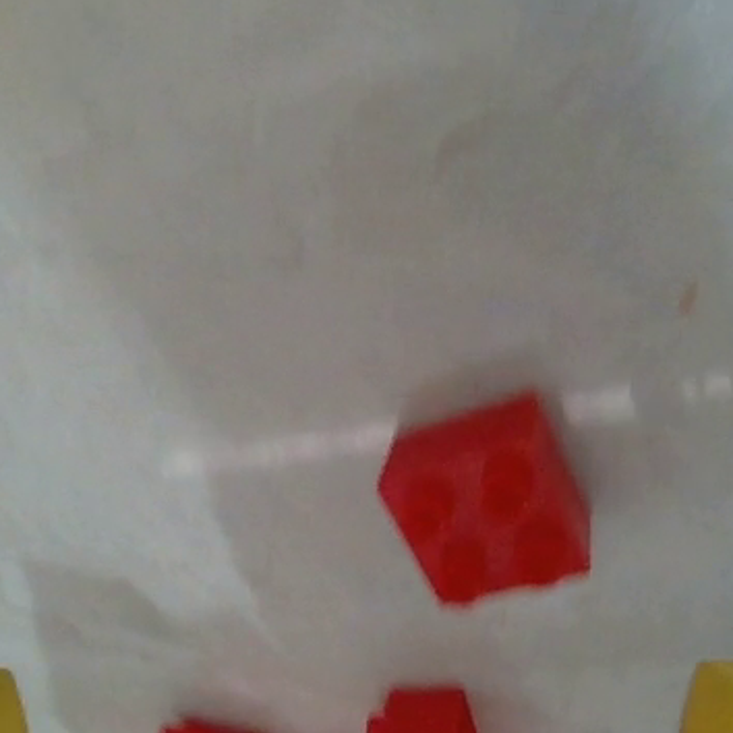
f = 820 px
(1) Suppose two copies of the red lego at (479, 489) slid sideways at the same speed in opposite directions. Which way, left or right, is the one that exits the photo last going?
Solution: left
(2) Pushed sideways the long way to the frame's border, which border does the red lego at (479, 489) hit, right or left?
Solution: left
